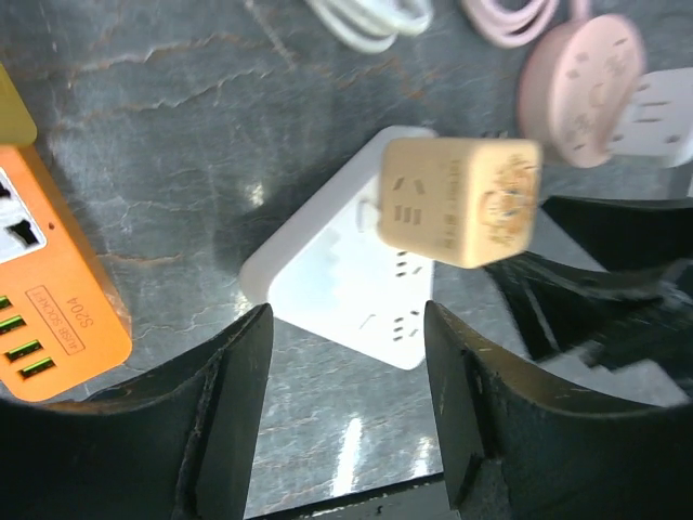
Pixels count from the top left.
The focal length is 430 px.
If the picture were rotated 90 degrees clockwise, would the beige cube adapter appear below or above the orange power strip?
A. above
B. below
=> B
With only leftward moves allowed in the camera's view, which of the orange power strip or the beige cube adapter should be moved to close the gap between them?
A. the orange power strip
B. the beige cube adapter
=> B
